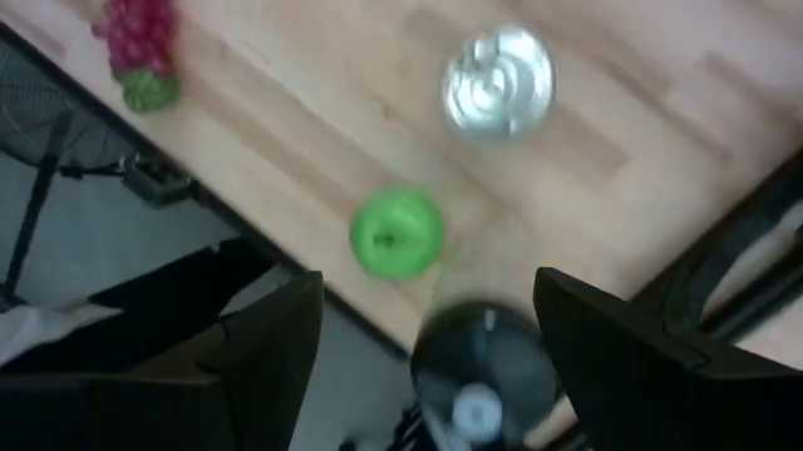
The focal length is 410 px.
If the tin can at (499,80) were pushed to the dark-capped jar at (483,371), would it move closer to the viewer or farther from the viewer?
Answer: closer
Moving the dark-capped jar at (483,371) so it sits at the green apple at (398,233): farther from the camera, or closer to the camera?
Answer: farther
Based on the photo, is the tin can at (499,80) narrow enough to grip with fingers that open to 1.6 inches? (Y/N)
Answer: N
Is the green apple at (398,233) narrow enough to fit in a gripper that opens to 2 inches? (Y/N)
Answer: N
